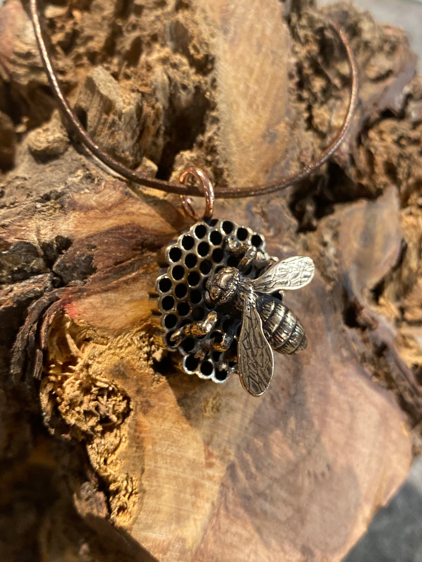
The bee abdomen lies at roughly 0.081 m from the camera.
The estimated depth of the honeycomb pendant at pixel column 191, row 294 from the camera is 0.084 m.
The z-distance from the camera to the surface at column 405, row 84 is 0.115 m.
